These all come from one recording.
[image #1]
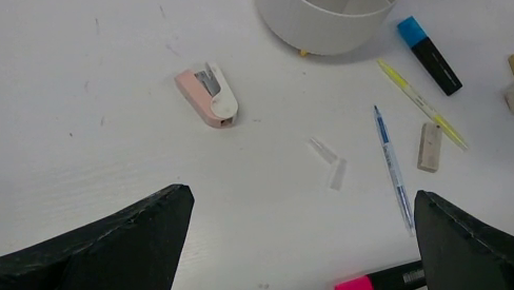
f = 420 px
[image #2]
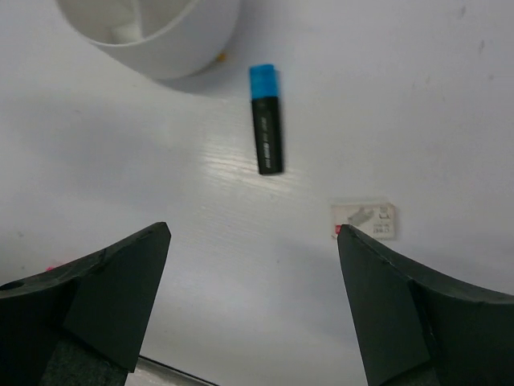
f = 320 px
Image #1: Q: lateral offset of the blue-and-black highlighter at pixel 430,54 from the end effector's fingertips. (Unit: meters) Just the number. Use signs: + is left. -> -0.136
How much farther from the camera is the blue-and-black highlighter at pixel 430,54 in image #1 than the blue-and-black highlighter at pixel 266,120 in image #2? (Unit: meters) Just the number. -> 0.186
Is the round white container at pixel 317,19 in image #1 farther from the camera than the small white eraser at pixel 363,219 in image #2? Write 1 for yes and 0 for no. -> 1
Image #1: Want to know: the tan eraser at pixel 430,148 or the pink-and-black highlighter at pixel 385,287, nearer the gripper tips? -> pink-and-black highlighter
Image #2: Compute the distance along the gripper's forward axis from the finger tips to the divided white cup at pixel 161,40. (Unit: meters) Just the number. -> 0.165
